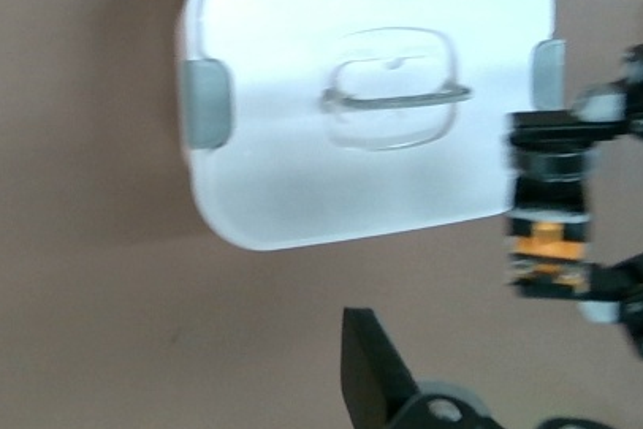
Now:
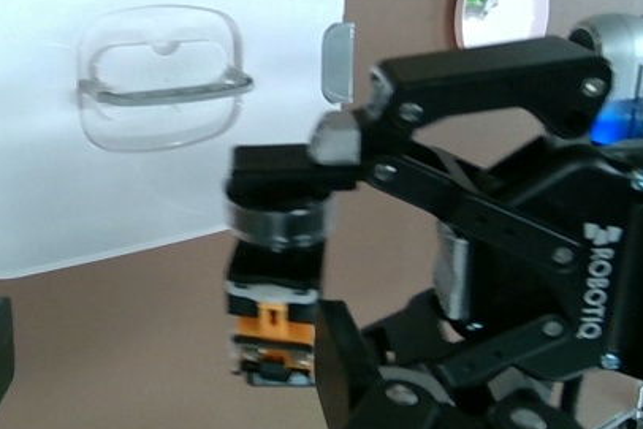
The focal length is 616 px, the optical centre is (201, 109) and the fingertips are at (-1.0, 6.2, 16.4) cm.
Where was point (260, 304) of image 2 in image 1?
[538, 225]
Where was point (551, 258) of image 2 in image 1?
out of view
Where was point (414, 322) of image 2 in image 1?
out of view
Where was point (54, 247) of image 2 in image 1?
[303, 226]
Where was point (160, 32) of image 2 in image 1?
[389, 50]
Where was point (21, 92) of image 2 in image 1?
[282, 98]
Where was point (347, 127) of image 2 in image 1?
[609, 93]
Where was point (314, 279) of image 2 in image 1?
[581, 207]
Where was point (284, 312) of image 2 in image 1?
[559, 231]
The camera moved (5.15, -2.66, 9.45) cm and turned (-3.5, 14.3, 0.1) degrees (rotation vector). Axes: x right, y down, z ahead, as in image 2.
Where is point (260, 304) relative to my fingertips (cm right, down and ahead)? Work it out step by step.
Same point in image 1: (538, 225)
Lens distortion: small
With the camera's turn undone = (538, 225) rotated by (3.5, -14.3, -0.1) degrees = (357, 177)
Disparity in y = 177 − 304 = -127 px
Pixels from centre = 177 − 109 = 68 px
Depth = (focal length × move down − pixels from centre × move ahead) ÷ disparity = (616 × (-2.66) − 68 × 9.45) ÷ (-127) = (-1638.56 − 642.6) ÷ (-127) = -2281.16 ÷ (-127) = 18.0 cm
Right of the camera = (x − centre x) × depth ÷ focal length = (260 − 201) × 18.0 ÷ 616 = 1.7 cm
Down from the camera = (y − centre y) × depth ÷ focal length = (304 − 109) × 18.0 ÷ 616 = 5.7 cm
From the fingertips = (right, down, depth) − fingertips = (1.7, 5.7, 18.0) − (-1.0, 6.2, 16.4) = (2.7, -0.5, 1.6) cm
Between the fingers? no
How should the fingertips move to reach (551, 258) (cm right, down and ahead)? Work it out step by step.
Same point in image 1: out of view, so can't triangulate
Depth ≈ 17.7 cm
Right of the camera = (x − centre x) × depth ÷ focal length = (551 − 201) × 17.7 ÷ 616 = 10.1 cm
Down from the camera = (y − centre y) × depth ÷ focal length = (258 − 109) × 17.7 ÷ 616 = 4.3 cm
From the fingertips = (right, down, depth) − fingertips = (10.1, 4.3, 17.7) − (-1.0, 6.2, 16.4) = (11.1, -1.9, 1.3) cm
Between the fingers? no
